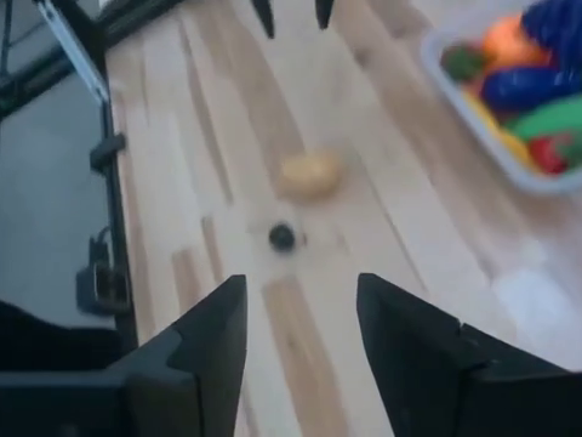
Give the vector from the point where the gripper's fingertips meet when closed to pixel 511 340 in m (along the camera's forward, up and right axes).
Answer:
(0.178, -0.067, 0.152)

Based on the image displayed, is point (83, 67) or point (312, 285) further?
point (83, 67)

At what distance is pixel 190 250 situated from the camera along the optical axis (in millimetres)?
412

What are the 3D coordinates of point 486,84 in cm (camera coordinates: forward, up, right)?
(31.8, 10.5, 15.3)

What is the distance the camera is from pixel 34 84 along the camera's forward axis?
0.64 m

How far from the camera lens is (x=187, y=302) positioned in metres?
0.39

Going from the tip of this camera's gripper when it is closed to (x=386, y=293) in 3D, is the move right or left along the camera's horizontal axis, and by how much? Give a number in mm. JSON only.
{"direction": "right", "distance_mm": 18}

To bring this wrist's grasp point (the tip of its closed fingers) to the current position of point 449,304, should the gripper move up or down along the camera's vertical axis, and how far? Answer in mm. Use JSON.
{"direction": "down", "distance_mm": 46}

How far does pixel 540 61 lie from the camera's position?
0.31 metres

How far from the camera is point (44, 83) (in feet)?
2.07

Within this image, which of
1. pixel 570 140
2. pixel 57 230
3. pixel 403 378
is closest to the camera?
pixel 403 378

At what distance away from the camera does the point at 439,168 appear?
0.35 metres

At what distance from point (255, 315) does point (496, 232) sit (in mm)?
213

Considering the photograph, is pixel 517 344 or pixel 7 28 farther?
pixel 7 28

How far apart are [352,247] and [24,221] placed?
6.875 ft

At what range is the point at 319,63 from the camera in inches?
17.73

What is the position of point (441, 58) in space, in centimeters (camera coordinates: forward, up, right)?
(34.0, 13.4, 12.7)

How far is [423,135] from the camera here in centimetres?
37.3

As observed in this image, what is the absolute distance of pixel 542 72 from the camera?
30.1cm

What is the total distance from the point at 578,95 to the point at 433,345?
1.035 ft

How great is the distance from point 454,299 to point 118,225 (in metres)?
0.37

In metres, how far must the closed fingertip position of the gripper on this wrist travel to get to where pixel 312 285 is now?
0.25

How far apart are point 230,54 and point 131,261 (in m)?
0.29

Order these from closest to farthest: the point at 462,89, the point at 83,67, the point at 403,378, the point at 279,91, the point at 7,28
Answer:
the point at 403,378
the point at 462,89
the point at 279,91
the point at 83,67
the point at 7,28

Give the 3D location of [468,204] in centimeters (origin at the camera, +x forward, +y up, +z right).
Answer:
(33.5, 1.1, 14.6)

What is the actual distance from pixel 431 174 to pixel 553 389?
330 millimetres
